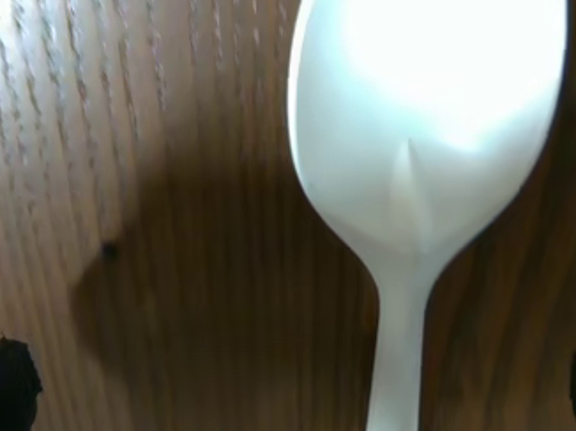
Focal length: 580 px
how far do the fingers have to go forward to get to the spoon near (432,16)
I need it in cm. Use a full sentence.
Only counting the approach direction, the spoon near (432,16) is forward of the fingertip plane by 1.2 cm.

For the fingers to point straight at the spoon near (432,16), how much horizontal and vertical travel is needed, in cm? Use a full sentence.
To line the gripper up with the spoon near (432,16), it should move 2.0 cm right and 5.6 cm up.

